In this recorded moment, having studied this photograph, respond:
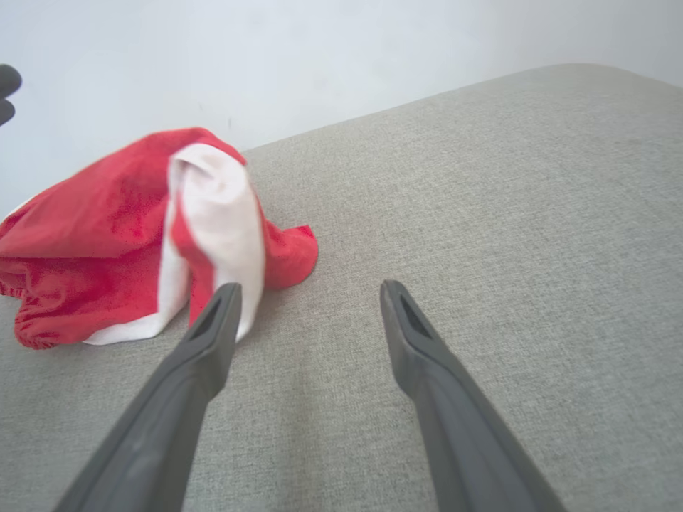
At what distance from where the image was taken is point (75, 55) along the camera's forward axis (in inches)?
20.95

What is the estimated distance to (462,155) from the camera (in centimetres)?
28.0

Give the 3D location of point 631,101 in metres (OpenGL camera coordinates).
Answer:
(0.247, 0.132, -0.308)

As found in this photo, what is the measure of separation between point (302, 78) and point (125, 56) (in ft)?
0.917

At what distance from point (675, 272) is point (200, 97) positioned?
634mm

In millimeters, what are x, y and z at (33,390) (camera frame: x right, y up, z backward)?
(-186, -81, -189)

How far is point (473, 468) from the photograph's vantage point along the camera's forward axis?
60mm

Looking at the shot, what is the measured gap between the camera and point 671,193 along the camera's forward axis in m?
0.205

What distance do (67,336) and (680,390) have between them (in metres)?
0.301

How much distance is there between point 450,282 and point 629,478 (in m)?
0.105

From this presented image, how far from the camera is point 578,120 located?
0.294 m

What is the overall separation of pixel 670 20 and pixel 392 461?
81.0 centimetres

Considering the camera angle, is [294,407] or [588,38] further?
[588,38]

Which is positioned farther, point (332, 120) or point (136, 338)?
point (332, 120)

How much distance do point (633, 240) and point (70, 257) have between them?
0.308 meters

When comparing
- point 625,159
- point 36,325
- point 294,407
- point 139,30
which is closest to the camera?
point 294,407

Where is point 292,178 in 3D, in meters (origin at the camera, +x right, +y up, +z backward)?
(-0.043, 0.069, -0.314)

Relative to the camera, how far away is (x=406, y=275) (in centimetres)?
19.7

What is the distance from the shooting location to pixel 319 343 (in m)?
0.176

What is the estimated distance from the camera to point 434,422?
72mm

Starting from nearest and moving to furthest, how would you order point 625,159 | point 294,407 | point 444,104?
point 294,407, point 625,159, point 444,104

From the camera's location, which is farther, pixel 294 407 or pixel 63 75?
pixel 63 75

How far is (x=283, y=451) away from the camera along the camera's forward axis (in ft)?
0.462
